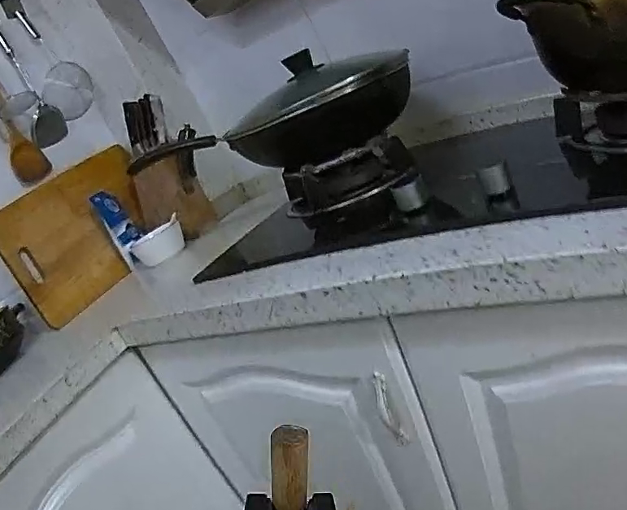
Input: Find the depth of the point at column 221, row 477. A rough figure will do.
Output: 84 centimeters.
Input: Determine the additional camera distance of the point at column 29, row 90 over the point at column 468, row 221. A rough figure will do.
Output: It's 47 centimeters deeper.
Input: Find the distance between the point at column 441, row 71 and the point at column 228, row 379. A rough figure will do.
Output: approx 68 centimeters
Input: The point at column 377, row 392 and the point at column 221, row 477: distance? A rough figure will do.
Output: Approximately 46 centimeters.
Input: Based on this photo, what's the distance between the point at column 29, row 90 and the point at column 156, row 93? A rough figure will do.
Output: They're about 29 centimeters apart.
